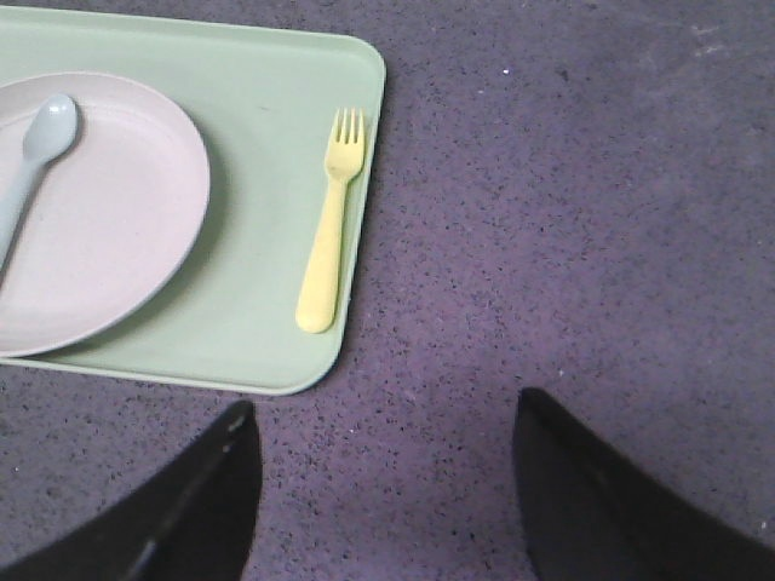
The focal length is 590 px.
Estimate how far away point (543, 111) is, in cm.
41.9
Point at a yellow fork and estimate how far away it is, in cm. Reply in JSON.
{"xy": [316, 309], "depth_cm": 34.6}
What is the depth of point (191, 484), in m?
0.08
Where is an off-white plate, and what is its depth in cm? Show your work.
Position in the image: (112, 224)
Edge pixels: (27, 214), (204, 214)
Size in pixels = 204 − 27 = 177 px
Actual size ≈ 11.4 cm
Distance = focal length × actual size / size in pixels = 590 × 11.4 / 177 = 38.0 cm
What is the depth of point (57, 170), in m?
0.39
